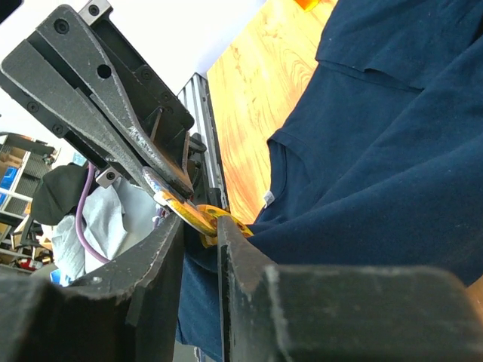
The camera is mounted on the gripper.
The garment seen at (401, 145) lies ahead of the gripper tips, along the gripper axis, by 4.0 inches.
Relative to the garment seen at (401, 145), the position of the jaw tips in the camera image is lower.
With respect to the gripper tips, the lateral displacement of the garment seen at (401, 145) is 6.1 inches to the right.
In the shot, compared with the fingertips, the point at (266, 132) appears higher.
